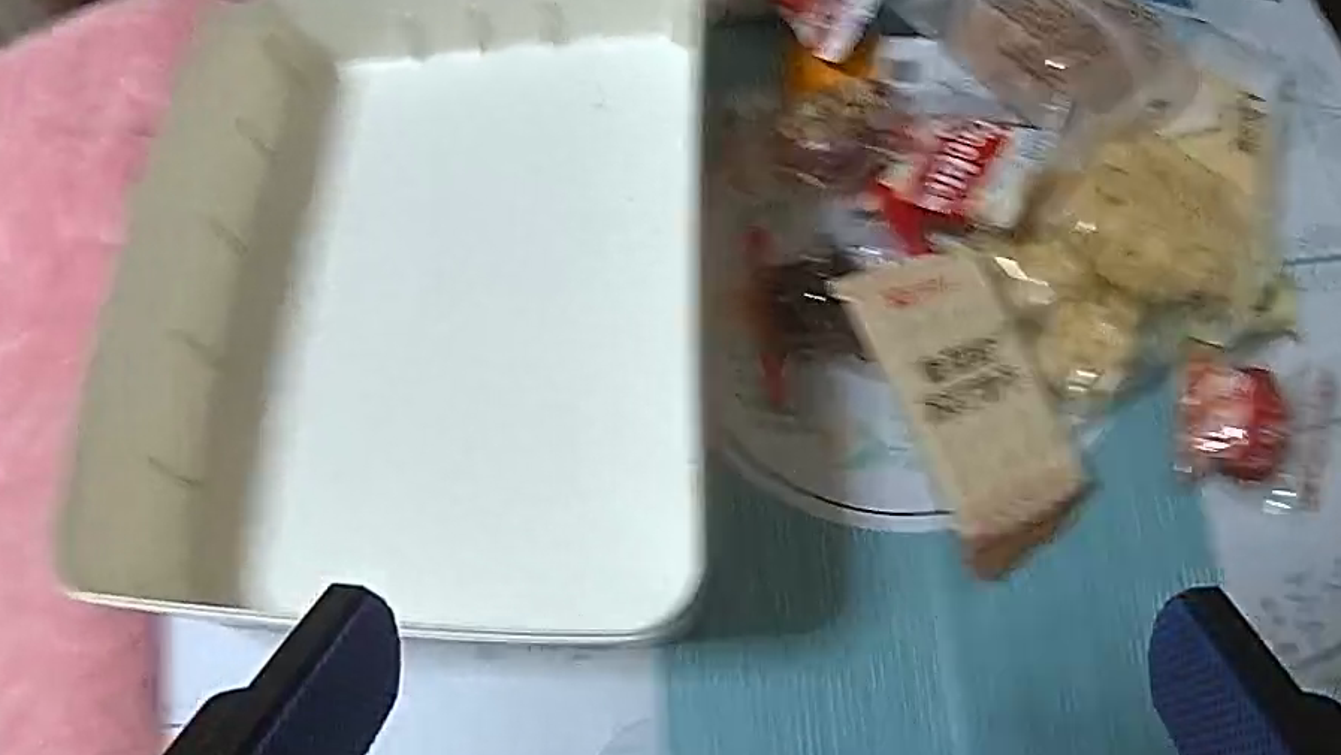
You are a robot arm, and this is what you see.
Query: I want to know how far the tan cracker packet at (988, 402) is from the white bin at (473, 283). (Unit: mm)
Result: Roughly 228 millimetres.
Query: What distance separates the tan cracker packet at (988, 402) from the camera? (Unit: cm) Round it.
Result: Its depth is about 35 centimetres.
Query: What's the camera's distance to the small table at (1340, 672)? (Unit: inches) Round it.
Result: 13 inches from the camera.
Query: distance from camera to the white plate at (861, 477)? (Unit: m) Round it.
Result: About 0.36 metres.
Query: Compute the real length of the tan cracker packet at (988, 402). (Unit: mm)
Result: Maybe 125 millimetres.
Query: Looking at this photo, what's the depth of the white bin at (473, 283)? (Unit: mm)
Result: 398 millimetres or so.
